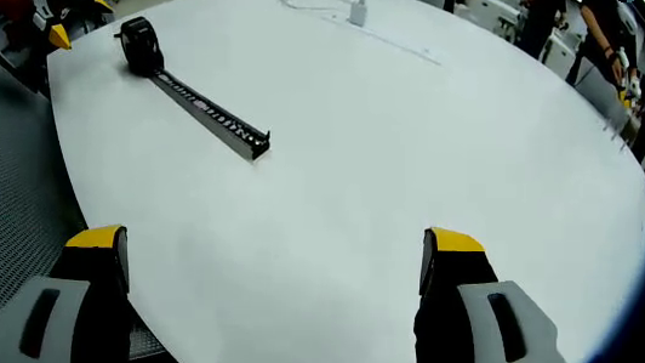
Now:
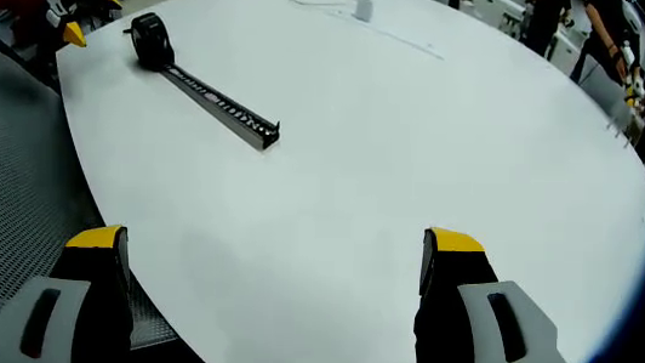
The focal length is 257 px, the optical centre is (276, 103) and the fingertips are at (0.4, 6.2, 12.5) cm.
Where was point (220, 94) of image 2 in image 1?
[209, 101]
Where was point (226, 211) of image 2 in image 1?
[214, 223]
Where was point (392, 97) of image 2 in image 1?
[387, 104]
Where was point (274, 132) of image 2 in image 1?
[264, 142]
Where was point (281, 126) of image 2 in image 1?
[272, 136]
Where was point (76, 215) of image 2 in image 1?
[63, 224]
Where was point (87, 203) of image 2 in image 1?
[73, 212]
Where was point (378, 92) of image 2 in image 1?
[373, 99]
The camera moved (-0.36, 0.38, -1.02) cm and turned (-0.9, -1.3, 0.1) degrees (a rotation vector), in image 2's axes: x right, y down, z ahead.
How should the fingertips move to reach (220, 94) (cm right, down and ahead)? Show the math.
In image 1: (209, 101)
Lens distortion: small
Without the rotation = (209, 101) rotated by (0.9, 1.3, -0.1) degrees = (215, 97)
Disparity in x = 215 − 220 = -5 px, too small to triangulate
Depth by eye ≈ 31.3 cm
Right of the camera ≈ -7.0 cm
Down from the camera ≈ -1.2 cm
From the fingertips = (right, down, depth) − fingertips = (-7.0, -1.2, 31.3) − (0.4, 6.2, 12.5) = (-7.4, -7.4, 18.8) cm
Is that point where the fingertips would close? no
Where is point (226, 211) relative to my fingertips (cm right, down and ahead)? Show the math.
In image 1: (214, 223)
Lens distortion: too large to triangulate
Depth by eye ≈ 20.3 cm
Right of the camera ≈ -4.3 cm
Down from the camera ≈ 9.2 cm
From the fingertips = (right, down, depth) − fingertips = (-4.3, 9.2, 20.3) − (0.4, 6.2, 12.5) = (-4.7, 3.0, 7.8) cm
Is that point where the fingertips would close? no
